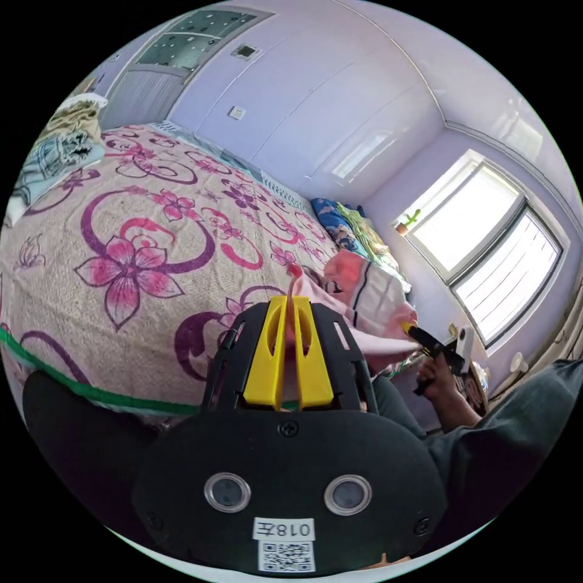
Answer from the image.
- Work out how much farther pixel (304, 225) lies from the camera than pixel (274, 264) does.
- Around 18 inches.
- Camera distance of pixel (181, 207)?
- Around 11 inches.
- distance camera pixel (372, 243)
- Around 43 inches.
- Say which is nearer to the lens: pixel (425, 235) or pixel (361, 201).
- Pixel (425, 235).
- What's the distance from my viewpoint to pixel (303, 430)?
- Around 2 inches.
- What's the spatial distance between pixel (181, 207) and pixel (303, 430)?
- Around 16 inches.
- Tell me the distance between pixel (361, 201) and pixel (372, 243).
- Around 39 inches.
